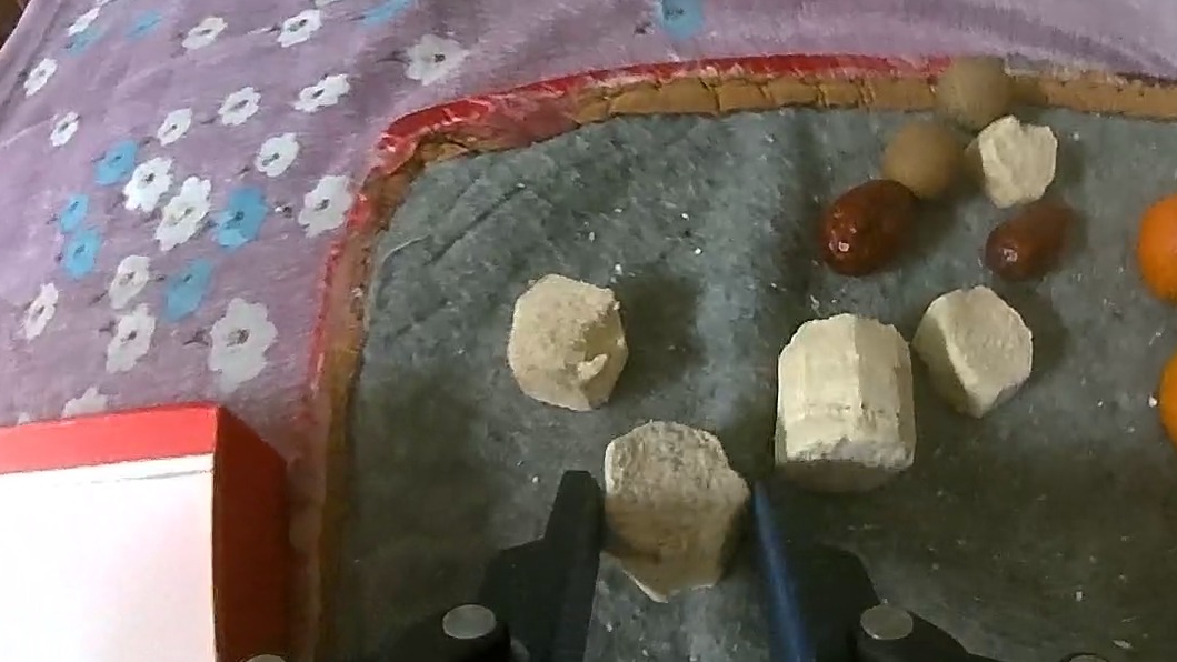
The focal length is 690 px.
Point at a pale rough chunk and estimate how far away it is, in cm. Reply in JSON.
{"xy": [844, 432], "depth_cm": 12.2}
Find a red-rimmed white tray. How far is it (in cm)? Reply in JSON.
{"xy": [133, 552], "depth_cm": 12.0}
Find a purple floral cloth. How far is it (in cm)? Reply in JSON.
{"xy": [121, 227], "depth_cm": 17.4}
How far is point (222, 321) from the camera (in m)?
0.158
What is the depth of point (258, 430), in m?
0.143
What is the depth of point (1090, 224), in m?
0.177
